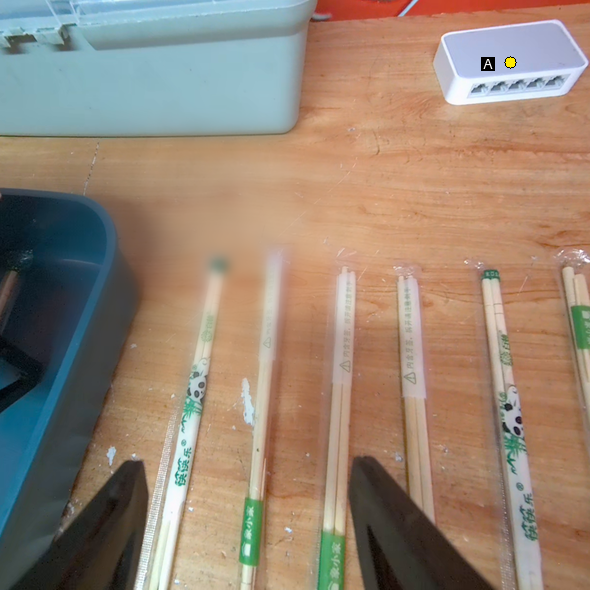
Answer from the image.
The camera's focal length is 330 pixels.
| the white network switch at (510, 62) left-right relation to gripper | Right |
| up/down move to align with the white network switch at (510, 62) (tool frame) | 123 millimetres up |
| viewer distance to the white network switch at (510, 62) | 288 millimetres |
